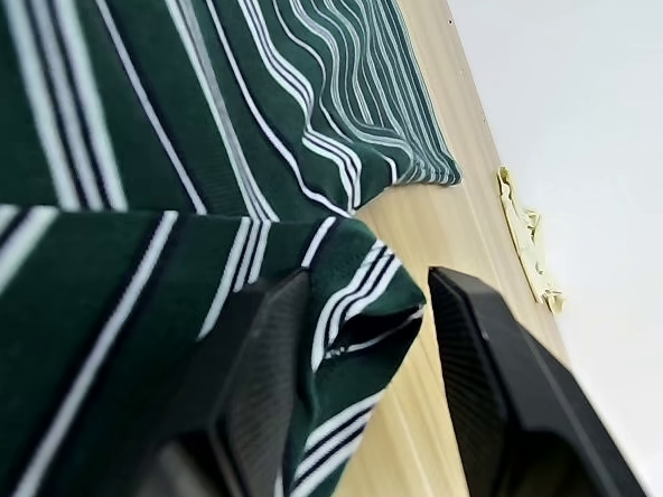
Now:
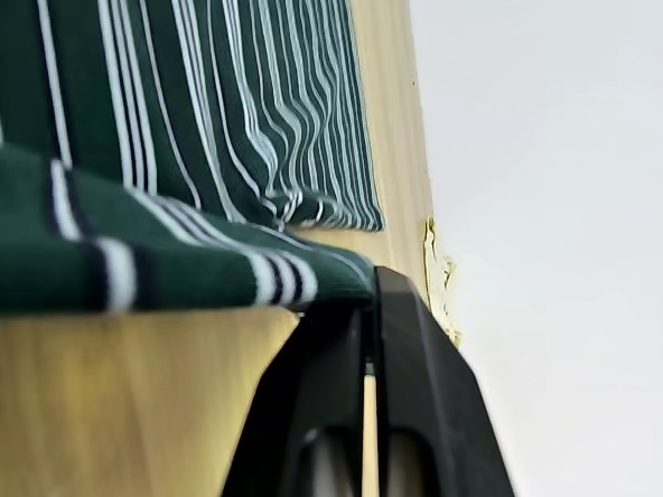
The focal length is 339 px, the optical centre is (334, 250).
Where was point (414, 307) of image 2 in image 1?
on the gripper
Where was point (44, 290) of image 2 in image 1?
on the gripper
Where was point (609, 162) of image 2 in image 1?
out of view
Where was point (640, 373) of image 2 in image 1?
out of view
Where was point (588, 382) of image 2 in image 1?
out of view
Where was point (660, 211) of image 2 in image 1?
out of view
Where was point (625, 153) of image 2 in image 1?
out of view
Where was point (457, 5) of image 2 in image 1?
out of view
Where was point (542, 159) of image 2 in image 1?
out of view
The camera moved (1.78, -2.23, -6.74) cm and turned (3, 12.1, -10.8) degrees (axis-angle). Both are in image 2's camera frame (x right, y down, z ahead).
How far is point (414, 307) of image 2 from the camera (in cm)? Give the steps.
Same point in image 1: it moves with the camera, so can't triangulate
Depth by eye ≈ 7.3 cm
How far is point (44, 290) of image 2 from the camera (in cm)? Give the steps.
Same point in image 1: it moves with the camera, so can't triangulate
Depth by eye ≈ 7.8 cm
